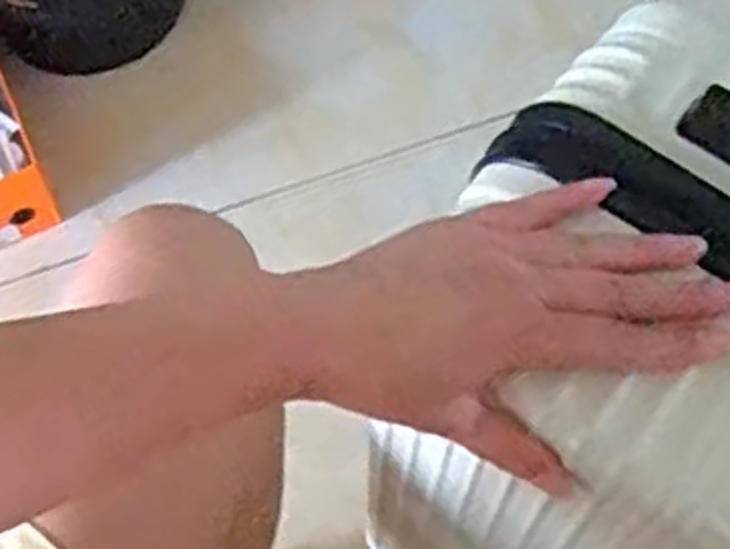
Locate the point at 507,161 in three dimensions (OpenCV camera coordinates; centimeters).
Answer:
(6.4, -5.1, 50.4)

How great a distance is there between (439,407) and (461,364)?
22mm

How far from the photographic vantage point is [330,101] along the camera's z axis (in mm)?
1113

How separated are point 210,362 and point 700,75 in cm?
25.2

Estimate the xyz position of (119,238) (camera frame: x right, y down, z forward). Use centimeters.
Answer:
(-14.2, -2.1, 63.5)

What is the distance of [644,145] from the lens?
49.2 centimetres

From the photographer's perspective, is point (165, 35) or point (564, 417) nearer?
point (564, 417)

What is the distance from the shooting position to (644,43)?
1.693 feet

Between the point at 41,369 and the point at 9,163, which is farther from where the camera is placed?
the point at 9,163

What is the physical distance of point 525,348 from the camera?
431 millimetres

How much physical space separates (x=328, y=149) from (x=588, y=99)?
2.013 feet

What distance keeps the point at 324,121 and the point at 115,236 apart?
49.6cm

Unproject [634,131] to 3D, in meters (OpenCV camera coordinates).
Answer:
(0.116, -0.062, 0.492)

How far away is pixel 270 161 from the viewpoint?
1.085 metres

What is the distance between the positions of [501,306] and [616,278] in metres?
0.057

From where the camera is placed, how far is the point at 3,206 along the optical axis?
98.3cm

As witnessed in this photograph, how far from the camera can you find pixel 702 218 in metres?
0.488

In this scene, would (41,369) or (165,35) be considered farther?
(165,35)

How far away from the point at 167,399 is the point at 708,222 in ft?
0.795

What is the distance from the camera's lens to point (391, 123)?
110.8 cm

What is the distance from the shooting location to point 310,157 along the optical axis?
109.4 cm

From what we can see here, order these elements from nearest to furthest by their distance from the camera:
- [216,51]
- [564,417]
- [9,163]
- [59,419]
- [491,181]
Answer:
1. [59,419]
2. [564,417]
3. [491,181]
4. [9,163]
5. [216,51]

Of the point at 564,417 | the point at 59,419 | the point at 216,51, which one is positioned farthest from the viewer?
the point at 216,51
